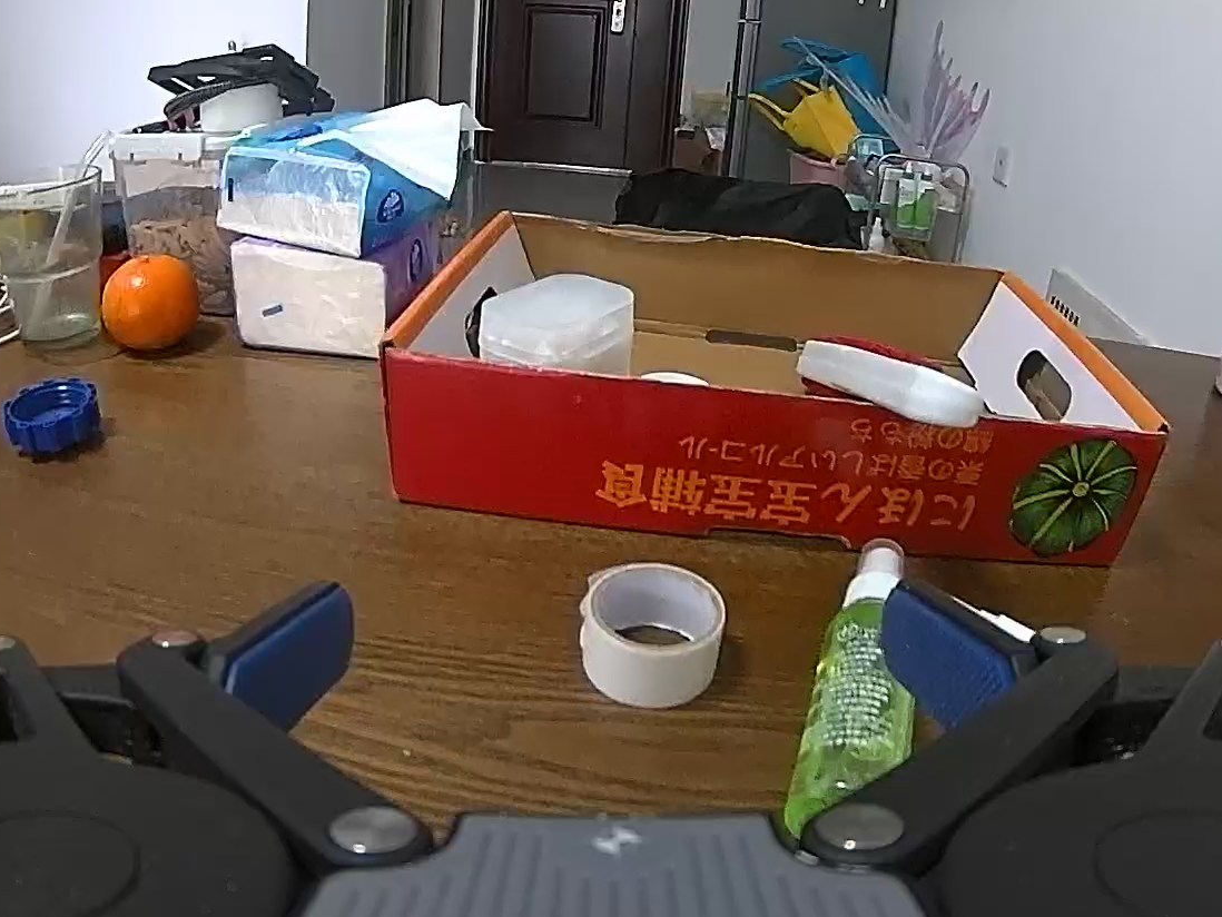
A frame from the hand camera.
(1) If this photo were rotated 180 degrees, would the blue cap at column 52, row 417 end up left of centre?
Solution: no
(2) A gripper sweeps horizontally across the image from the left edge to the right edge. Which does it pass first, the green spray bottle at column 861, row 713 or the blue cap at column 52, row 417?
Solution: the blue cap
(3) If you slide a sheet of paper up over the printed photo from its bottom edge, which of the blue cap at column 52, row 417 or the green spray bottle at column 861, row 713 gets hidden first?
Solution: the green spray bottle
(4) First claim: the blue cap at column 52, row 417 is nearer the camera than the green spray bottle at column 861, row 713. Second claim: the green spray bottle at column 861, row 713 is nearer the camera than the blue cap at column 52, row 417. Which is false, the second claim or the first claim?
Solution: the first claim
